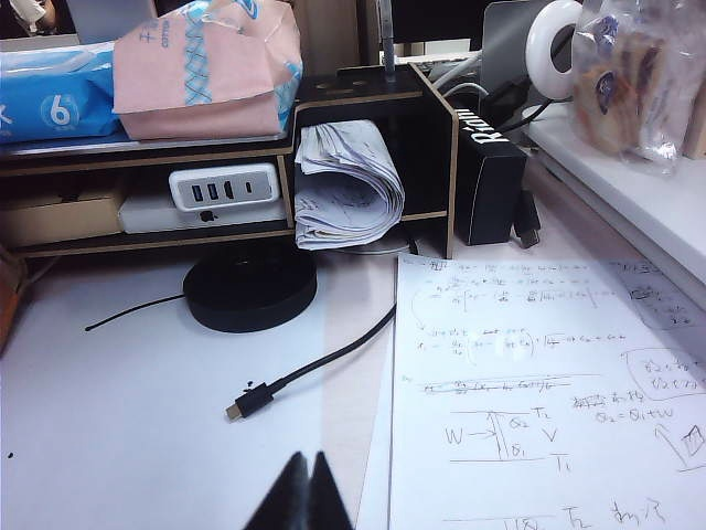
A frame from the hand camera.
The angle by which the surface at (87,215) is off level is 87°.
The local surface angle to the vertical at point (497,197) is 1°.
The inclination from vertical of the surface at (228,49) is 50°.
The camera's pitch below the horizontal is 32°.
